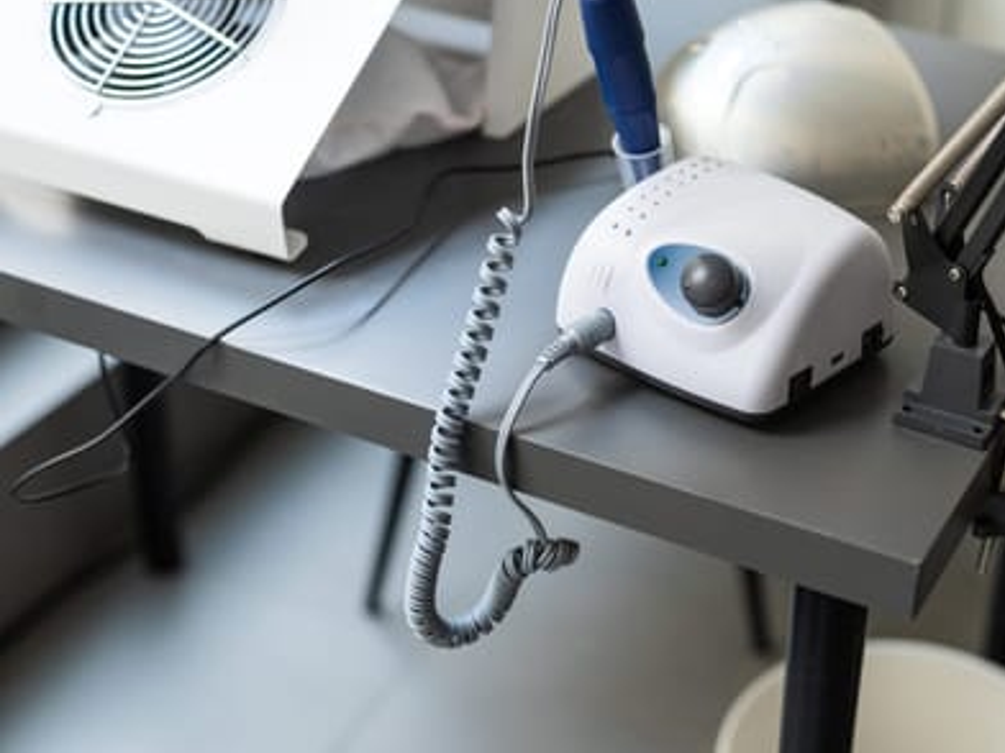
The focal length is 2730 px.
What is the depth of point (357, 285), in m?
1.34
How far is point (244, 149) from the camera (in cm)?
133.8
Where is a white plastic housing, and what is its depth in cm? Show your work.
Pixel: (778, 267)
Edges: (570, 259), (893, 311)
Span in pixels = √((893 - 570)² + (311 - 259)²) = 327 px
Actual span ≈ 15.0 cm
Depth = focal length × actual span / span in pixels = 2730 × 15.0 / 327 = 125.2 cm
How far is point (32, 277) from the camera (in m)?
1.33
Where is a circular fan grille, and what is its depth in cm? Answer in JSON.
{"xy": [162, 3], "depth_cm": 138.1}
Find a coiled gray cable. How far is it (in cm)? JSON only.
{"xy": [467, 388], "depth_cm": 124.3}
